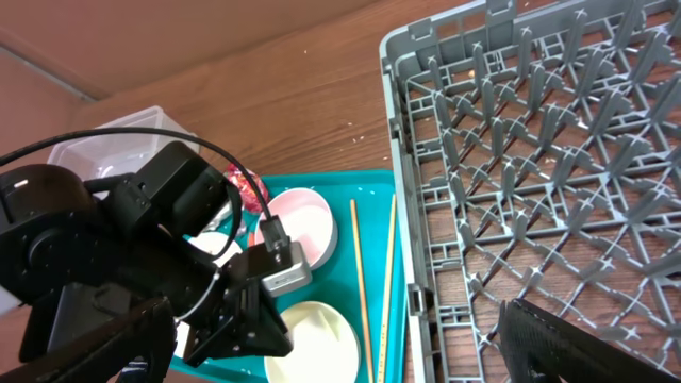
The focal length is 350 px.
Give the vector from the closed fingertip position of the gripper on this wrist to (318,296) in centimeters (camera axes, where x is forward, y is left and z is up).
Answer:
(37.1, 2.5, -10.8)

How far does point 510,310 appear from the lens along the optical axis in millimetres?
91

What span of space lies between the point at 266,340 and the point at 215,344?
5.5cm

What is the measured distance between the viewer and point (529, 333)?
8.1 cm

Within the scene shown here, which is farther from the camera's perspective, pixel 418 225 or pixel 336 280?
pixel 336 280

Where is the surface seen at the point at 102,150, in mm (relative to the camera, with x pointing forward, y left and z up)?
(736, 505, 85)

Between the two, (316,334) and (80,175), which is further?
(80,175)

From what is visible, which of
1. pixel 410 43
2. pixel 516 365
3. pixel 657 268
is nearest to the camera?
pixel 516 365

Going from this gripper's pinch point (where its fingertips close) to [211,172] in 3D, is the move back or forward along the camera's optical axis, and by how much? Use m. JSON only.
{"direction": "forward", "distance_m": 0.187}

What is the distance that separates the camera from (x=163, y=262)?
0.925ft

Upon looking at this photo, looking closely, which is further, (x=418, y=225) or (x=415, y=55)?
(x=415, y=55)

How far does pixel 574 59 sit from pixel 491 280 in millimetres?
292

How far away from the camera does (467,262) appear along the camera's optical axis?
15.82 inches

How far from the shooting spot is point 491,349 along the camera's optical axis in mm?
361

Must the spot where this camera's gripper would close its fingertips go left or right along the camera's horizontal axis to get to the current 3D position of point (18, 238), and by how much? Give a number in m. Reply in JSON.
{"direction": "left", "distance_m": 0.186}

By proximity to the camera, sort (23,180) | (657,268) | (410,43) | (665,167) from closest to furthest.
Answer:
(23,180)
(657,268)
(665,167)
(410,43)

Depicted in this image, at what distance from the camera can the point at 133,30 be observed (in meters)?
0.725

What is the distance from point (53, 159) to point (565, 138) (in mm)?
910

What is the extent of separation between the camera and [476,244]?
0.398m

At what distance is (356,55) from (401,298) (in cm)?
41.3

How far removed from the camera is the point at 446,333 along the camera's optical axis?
38.3cm

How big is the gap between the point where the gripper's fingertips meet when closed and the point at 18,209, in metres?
0.226

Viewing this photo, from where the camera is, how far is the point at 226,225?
57.4cm

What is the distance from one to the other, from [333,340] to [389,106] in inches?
11.17

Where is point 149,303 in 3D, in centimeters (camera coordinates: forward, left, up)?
(8.5, 4.7, -2.8)

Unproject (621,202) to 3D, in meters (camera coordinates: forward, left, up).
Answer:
(0.353, -0.294, -0.013)

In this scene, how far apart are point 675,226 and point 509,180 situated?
0.500ft
